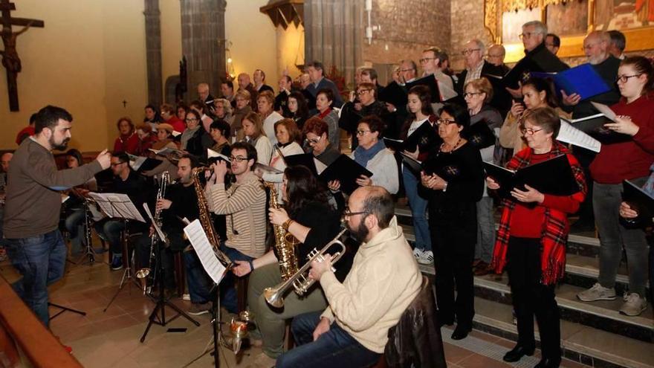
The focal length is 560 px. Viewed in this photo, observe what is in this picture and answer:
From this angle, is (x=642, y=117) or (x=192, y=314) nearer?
(x=642, y=117)

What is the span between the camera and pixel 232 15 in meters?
14.7

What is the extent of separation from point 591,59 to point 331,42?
633 cm

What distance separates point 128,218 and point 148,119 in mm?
4821

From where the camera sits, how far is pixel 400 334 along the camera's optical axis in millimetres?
2750

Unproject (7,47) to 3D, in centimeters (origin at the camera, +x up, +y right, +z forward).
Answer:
(286, -667, 1162)

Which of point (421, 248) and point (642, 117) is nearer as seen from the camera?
point (642, 117)

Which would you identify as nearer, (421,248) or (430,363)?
(430,363)

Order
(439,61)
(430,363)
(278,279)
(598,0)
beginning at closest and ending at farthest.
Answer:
(430,363) < (278,279) < (439,61) < (598,0)

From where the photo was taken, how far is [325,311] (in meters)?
3.30

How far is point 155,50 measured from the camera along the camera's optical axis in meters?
14.1

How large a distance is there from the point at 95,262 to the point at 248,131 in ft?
9.63

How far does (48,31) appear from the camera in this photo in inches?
485

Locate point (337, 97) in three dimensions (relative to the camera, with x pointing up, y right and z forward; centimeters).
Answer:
(115, 14, 741)

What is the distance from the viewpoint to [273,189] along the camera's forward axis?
441 centimetres

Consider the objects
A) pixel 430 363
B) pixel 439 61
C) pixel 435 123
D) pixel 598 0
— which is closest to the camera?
pixel 430 363

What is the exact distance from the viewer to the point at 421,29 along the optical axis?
590 inches

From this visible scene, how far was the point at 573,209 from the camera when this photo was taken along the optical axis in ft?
11.6

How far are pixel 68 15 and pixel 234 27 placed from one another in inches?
160

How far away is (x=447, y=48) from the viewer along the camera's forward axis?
51.7 ft

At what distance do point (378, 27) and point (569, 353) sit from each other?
11031 mm

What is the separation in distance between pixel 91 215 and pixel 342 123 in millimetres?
3667

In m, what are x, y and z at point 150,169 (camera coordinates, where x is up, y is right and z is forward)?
(0.18, -2.25, 7.10)
